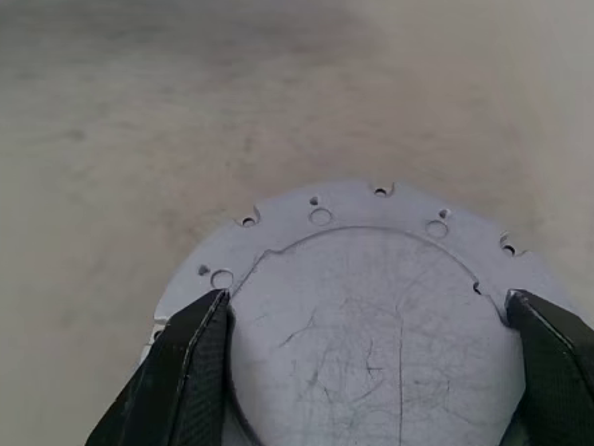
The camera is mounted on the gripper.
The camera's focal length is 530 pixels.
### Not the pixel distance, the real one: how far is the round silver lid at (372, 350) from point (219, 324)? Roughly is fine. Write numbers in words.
Three centimetres.

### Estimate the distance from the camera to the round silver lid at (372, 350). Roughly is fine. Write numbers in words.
Ten centimetres.

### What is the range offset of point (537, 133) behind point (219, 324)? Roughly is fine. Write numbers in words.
Seven centimetres.

